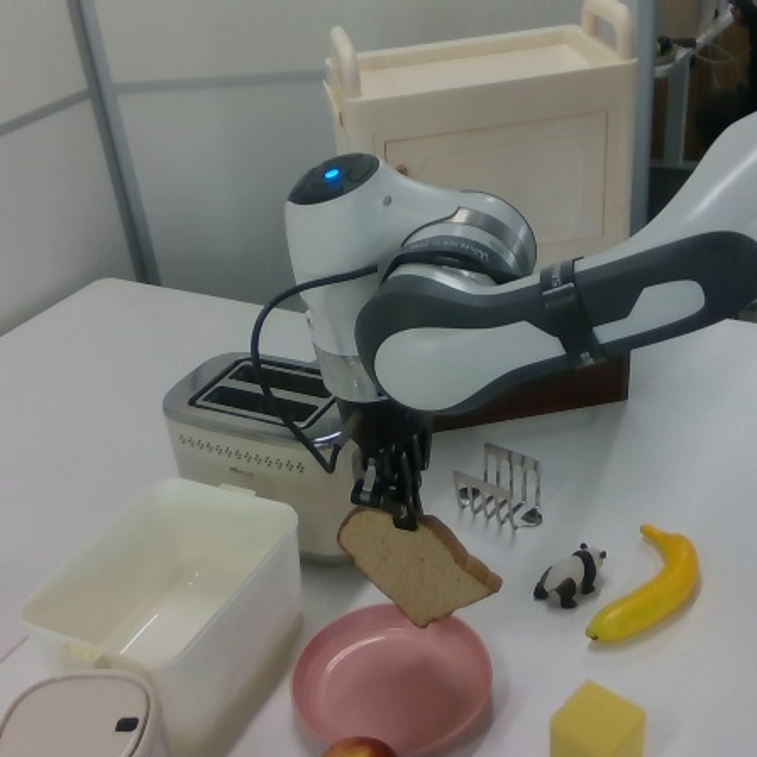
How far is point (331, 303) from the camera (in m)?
0.749
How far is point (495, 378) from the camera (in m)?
0.655
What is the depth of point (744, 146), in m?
0.604
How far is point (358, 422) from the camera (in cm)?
83.7
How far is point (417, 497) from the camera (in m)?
0.937
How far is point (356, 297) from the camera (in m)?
0.742
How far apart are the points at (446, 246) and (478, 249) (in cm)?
2.2
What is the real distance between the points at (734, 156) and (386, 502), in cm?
40.7
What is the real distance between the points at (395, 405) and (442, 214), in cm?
17.5
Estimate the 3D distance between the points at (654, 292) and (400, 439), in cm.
29.9
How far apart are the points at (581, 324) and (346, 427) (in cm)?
29.0
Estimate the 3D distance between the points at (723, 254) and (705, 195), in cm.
4.0
